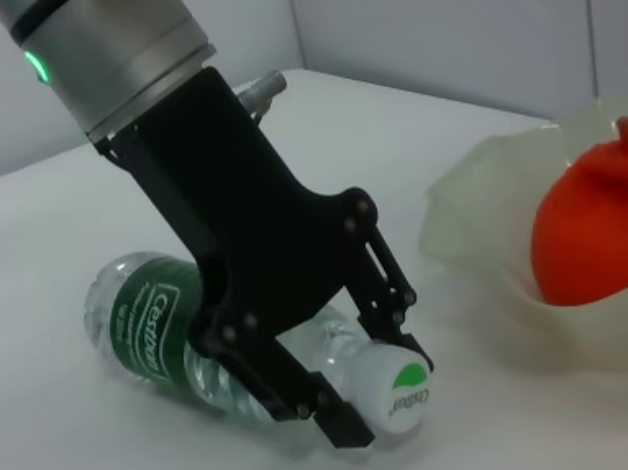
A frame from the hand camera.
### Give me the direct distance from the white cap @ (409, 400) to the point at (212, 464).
roughly 3.7 in

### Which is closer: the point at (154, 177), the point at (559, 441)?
the point at (154, 177)

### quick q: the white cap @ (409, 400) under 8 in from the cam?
no

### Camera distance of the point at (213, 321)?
roughly 12.9 in

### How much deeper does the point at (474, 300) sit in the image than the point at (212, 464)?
roughly 3.2 in

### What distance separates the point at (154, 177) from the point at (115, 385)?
roughly 7.7 in

